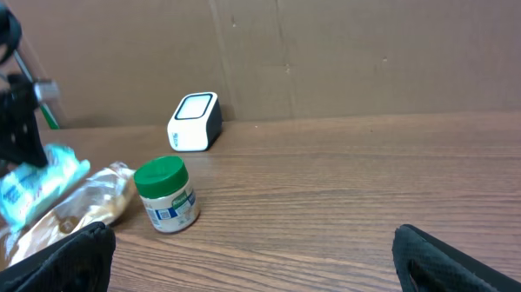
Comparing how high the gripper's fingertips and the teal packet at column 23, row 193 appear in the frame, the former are lower.
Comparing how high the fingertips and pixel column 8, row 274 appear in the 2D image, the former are higher.
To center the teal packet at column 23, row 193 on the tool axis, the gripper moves 0.311 metres to the left and 0.151 metres down.
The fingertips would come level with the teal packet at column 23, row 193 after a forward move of 0.227 metres.
